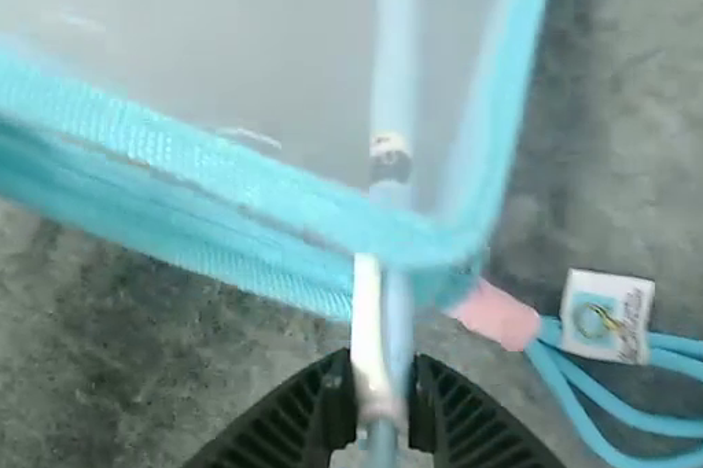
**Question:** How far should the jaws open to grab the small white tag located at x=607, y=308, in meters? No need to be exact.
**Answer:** To grasp the small white tag located at x=607, y=308, the gripper must open about 0.03 m.

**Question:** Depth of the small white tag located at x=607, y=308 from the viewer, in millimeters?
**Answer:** The small white tag located at x=607, y=308 is at a depth of 214 mm.

